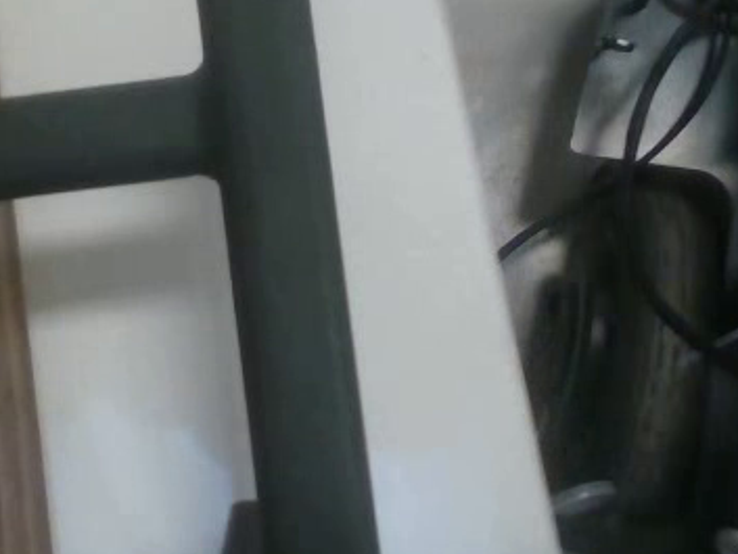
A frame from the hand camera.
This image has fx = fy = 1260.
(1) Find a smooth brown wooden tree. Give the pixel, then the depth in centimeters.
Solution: I don't see the smooth brown wooden tree anywhere in the frame.
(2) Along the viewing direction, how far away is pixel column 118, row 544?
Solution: 22.8 centimetres
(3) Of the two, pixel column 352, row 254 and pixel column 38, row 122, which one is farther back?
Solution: Pixel column 352, row 254
